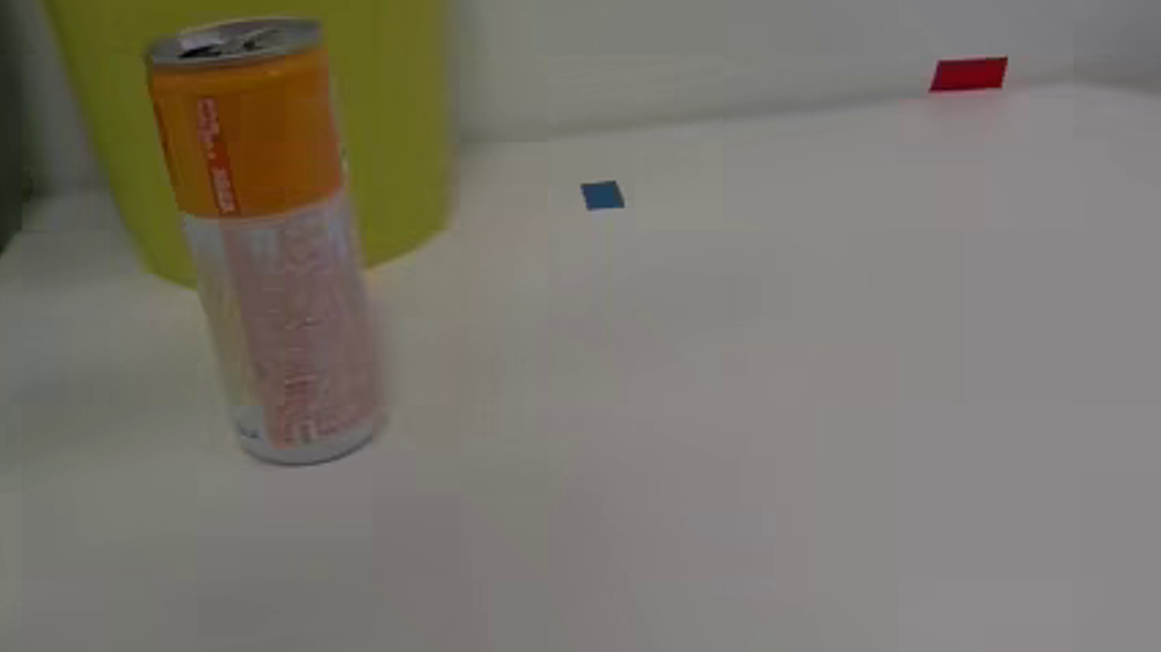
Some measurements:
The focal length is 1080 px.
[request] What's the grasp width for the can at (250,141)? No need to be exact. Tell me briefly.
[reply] 0.05 m or so.
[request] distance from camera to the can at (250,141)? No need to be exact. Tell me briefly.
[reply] It's roughly 0.29 m from the lens.
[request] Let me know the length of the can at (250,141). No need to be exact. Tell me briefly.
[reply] Maybe 0.14 m.
